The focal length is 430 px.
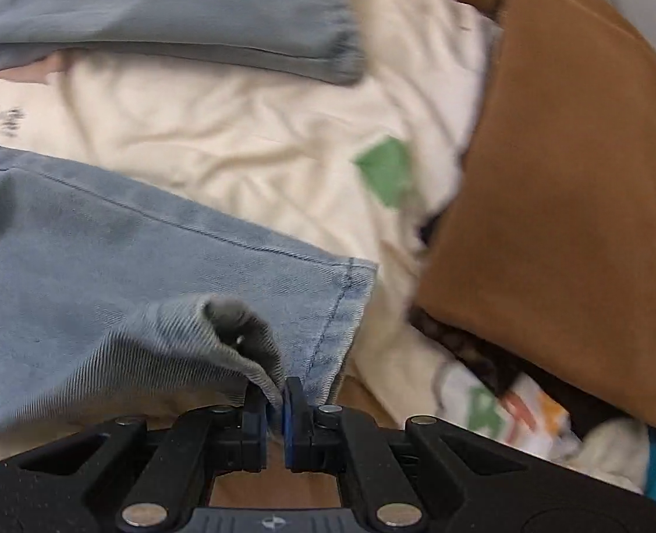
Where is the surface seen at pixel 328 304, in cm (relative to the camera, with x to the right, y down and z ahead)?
(0.0, 2.2, 24.7)

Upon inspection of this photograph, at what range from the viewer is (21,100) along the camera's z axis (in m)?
0.272

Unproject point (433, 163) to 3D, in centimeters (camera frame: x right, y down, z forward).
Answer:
(8.1, -7.8, 31.2)

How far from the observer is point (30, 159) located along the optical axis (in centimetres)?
24.2

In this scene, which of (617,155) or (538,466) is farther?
(617,155)

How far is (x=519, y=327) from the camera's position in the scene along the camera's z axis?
211 mm

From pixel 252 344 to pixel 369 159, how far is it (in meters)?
0.189

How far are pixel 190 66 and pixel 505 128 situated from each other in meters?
0.242

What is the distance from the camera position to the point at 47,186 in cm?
23.7

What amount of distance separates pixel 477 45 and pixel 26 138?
0.405 meters

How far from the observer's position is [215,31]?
0.256 meters

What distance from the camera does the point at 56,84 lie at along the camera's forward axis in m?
0.281

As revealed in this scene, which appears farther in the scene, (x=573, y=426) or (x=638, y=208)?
(x=573, y=426)

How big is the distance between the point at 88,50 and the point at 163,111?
95 mm

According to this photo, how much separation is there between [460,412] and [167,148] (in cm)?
27.0

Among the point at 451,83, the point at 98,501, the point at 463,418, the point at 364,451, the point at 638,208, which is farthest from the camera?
the point at 451,83

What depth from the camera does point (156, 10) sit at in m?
0.247

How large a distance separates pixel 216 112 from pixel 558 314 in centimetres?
26.6

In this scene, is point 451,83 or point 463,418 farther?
point 451,83

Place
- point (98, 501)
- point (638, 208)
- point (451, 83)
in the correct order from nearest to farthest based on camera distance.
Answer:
point (98, 501) < point (638, 208) < point (451, 83)

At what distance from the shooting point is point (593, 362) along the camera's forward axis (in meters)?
0.208

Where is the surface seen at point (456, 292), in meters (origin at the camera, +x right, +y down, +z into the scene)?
(0.070, 0.014, 0.225)

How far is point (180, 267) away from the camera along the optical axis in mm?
246
